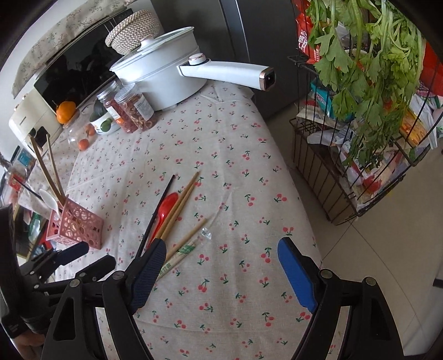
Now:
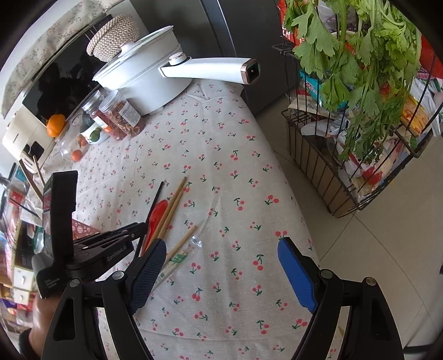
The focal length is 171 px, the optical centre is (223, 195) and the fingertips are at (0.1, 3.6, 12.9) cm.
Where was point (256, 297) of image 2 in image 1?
[263, 289]
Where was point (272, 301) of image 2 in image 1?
[277, 294]
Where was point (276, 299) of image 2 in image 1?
[282, 291]
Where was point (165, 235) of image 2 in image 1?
[173, 226]
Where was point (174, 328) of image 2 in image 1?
[176, 320]
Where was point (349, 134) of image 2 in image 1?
[354, 142]
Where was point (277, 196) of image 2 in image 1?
[285, 195]
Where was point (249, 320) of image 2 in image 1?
[255, 312]
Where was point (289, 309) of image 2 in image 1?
[294, 302]
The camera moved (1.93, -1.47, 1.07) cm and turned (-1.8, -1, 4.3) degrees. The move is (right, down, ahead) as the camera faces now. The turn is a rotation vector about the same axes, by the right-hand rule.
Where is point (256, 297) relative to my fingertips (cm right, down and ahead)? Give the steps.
In image 1: (263, 289)
Lens distortion: too large to triangulate
Depth by eye: about 16.2 cm
Right of the camera: about 3.7 cm
Down from the camera: about 11.3 cm
From the fingertips = (right, down, depth) - fingertips = (3.7, 11.3, 16.2) - (0.1, 3.6, 12.9) = (3.6, 7.7, 3.3) cm
Would the fingertips close on that exact spot? no
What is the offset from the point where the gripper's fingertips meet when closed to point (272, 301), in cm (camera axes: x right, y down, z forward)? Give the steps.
In image 1: (277, 294)
Lens distortion: too large to triangulate
Depth by eye: about 15.4 cm
Right of the camera: about 5.3 cm
Down from the camera: about 11.6 cm
From the fingertips = (right, down, depth) - fingertips = (5.3, 11.6, 15.4) - (0.1, 3.6, 12.9) = (5.2, 8.0, 2.5) cm
Would the fingertips close on that exact spot? no
